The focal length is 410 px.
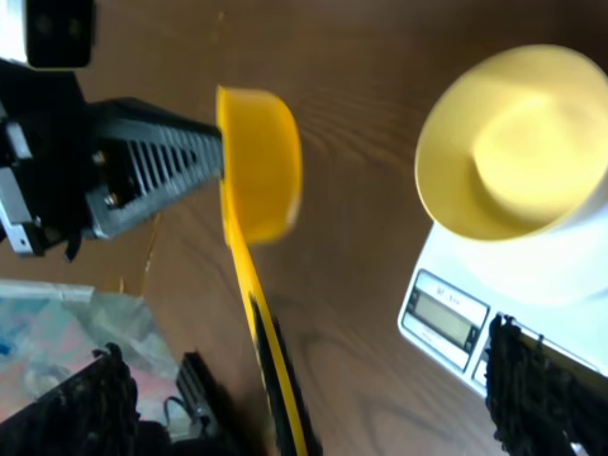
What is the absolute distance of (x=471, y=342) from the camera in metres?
0.305

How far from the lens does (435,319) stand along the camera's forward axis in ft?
1.088

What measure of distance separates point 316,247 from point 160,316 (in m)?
0.498

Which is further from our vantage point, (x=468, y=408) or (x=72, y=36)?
(x=468, y=408)

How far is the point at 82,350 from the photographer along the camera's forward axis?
95.7 cm

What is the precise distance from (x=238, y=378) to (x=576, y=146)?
0.488 metres

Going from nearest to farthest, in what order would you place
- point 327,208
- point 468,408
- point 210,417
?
point 468,408, point 327,208, point 210,417

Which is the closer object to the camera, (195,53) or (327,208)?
(327,208)

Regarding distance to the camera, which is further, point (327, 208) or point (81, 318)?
point (81, 318)

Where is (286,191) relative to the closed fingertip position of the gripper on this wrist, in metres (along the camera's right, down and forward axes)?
(-0.004, -0.048, 0.056)

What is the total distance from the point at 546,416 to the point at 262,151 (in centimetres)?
11.2

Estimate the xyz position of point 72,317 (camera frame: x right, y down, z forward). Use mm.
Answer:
(-528, 204, 923)

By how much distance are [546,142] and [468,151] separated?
0.169 feet

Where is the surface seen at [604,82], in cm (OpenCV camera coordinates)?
(15.0, -7.2, 20.6)

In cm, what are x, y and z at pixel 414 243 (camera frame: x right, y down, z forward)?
(10.2, 1.5, 38.1)

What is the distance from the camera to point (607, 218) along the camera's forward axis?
23.4 centimetres

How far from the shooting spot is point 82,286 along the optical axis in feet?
2.999

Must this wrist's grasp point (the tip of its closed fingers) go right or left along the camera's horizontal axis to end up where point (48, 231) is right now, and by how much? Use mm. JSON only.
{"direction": "left", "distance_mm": 121}

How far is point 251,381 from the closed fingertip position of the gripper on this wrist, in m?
0.488

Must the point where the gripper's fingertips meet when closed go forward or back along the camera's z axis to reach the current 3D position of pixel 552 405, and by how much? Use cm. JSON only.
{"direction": "back", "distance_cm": 2.6}

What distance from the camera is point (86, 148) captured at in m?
0.193

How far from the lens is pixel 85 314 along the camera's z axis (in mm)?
935

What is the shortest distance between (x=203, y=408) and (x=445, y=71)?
530 mm

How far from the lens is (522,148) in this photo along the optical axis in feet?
0.912

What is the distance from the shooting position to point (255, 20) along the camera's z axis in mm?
736

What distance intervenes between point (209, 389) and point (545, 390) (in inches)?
23.82

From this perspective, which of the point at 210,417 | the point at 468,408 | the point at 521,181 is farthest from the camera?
the point at 210,417
